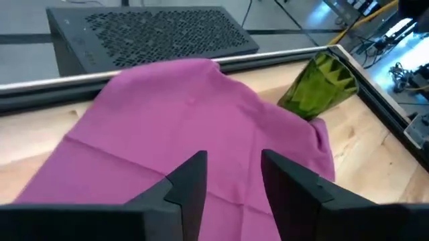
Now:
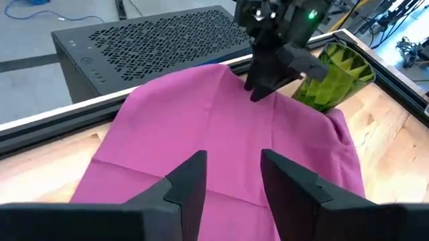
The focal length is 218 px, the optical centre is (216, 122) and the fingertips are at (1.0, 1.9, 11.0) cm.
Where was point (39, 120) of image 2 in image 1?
[17, 89]
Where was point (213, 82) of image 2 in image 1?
[200, 77]
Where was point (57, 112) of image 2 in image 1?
[38, 84]
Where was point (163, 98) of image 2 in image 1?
[148, 85]
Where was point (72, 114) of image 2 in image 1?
[52, 87]
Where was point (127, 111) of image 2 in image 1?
[109, 93]
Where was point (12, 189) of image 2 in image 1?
out of view
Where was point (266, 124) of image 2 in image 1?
[249, 125]
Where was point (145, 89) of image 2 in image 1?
[132, 73]
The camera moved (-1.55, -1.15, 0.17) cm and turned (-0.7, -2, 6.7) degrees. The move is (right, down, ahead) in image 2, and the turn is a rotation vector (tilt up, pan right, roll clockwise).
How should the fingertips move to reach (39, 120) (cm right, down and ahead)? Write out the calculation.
Match in image 1: (17, 89)
Lens distortion: small, but the parallax is too slight for a reliable depth
Depth by eye ≈ 23.3 cm
Right of the camera ≈ -19.2 cm
Down from the camera ≈ -0.2 cm
From the fingertips = (right, down, depth) − fingertips = (-19.2, -0.2, 23.3) − (1.0, 1.9, 11.0) = (-20.2, -2.1, 12.3) cm
Between the fingers? no
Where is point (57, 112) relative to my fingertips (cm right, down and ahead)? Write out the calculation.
Match in image 1: (38, 84)
Lens distortion: small, but the parallax is too slight for a reliable depth
Depth by eye ≈ 25.0 cm
Right of the camera ≈ -18.4 cm
Down from the camera ≈ -1.2 cm
From the fingertips = (right, down, depth) − fingertips = (-18.4, -1.2, 25.0) − (1.0, 1.9, 11.0) = (-19.4, -3.1, 14.0) cm
Between the fingers? no
